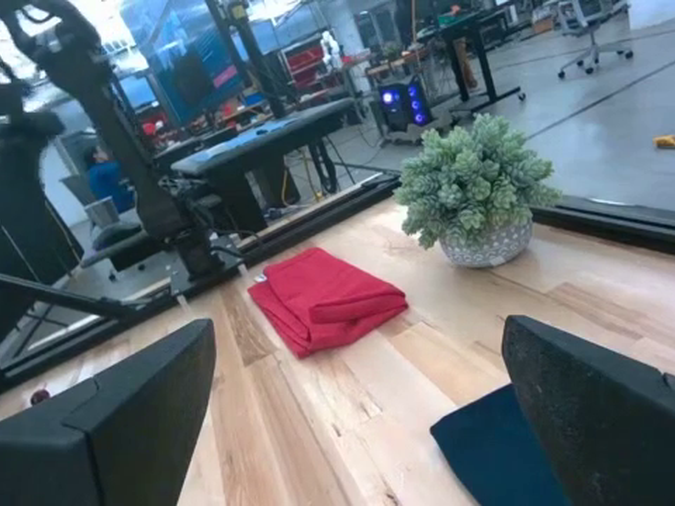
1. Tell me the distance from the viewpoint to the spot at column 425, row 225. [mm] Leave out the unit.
447
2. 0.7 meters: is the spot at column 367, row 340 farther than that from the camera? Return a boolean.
False
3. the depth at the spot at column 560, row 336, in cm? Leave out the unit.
9.3
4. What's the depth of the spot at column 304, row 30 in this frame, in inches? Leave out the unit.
161.2
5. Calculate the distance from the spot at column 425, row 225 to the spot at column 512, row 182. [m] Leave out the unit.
0.087
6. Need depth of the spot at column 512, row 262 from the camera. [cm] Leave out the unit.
47.3
